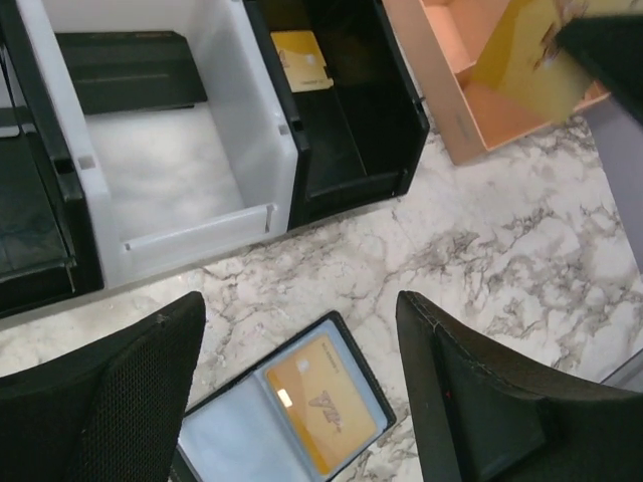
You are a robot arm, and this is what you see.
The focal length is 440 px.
[INFO] lens-to-point at [611, 163] distance (cm): 61.9
[INFO] the point at [623, 126] to the point at [203, 90] depth separation (cm): 27.1
[INFO] the point at [482, 389] vs the point at [334, 412] closest: point at [482, 389]
